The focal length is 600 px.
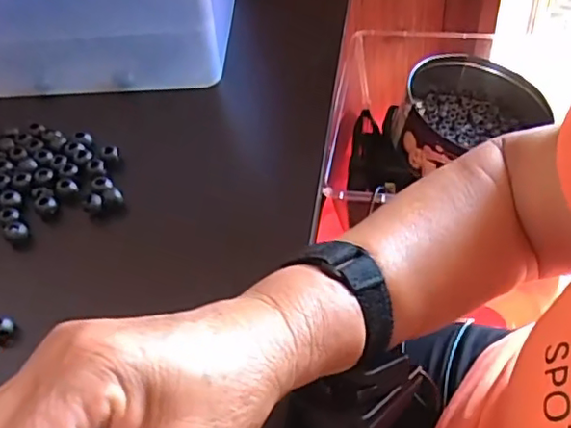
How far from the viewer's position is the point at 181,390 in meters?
0.214

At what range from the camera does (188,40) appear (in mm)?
514

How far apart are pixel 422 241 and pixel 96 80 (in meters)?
0.360

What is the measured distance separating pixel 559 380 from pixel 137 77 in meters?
0.443

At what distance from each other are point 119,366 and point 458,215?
0.645ft

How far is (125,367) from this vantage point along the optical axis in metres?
0.207

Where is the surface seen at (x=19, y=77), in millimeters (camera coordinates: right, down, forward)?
(-228, -119, 544)

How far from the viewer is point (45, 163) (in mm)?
488

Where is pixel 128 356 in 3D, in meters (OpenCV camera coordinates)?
(-0.052, 0.048, 0.209)

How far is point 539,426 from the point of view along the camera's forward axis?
22.8 centimetres

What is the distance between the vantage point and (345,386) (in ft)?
0.965

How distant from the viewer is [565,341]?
0.235 meters

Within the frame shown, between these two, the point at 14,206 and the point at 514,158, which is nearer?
the point at 514,158

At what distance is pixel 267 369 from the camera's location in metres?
0.241

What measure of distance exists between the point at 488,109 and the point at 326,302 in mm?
622

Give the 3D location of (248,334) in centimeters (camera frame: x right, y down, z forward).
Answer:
(-1.4, 4.8, 24.5)

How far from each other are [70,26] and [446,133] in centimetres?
47.3

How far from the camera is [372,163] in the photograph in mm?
753

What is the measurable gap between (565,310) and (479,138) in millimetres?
549
